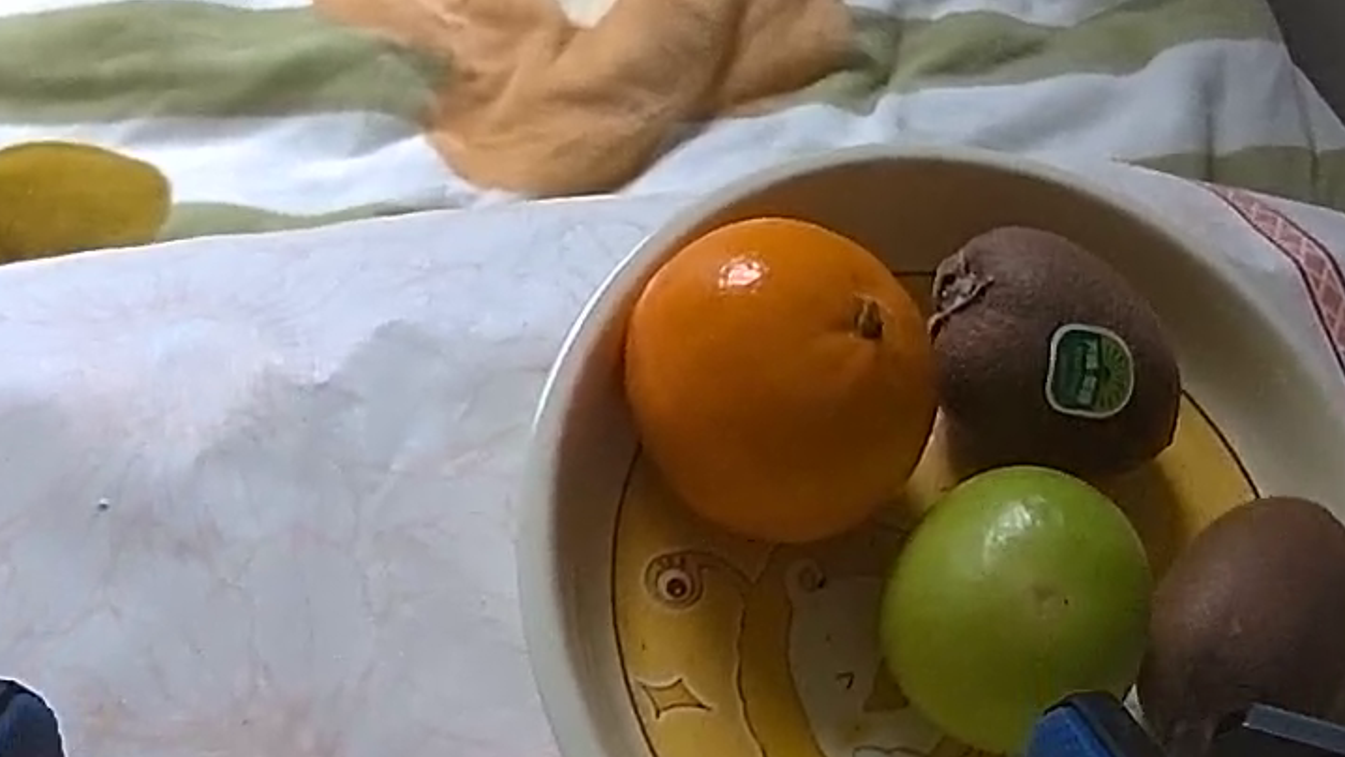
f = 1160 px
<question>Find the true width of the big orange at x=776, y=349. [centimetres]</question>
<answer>5.5 centimetres</answer>
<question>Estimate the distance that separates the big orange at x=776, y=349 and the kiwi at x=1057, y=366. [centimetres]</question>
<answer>6.4 centimetres</answer>
